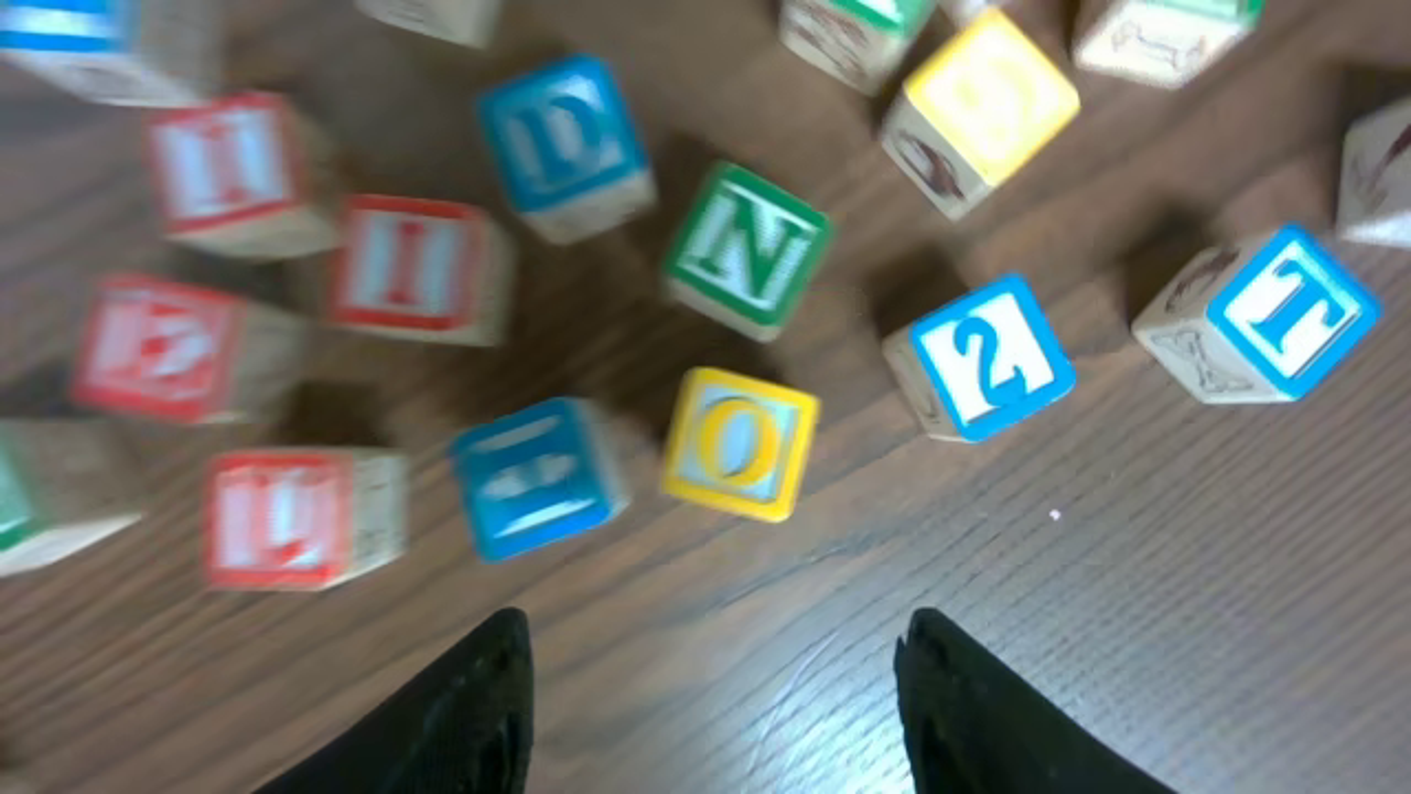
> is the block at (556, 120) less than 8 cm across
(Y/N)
Y
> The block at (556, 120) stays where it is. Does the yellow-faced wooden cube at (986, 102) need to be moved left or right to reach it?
left
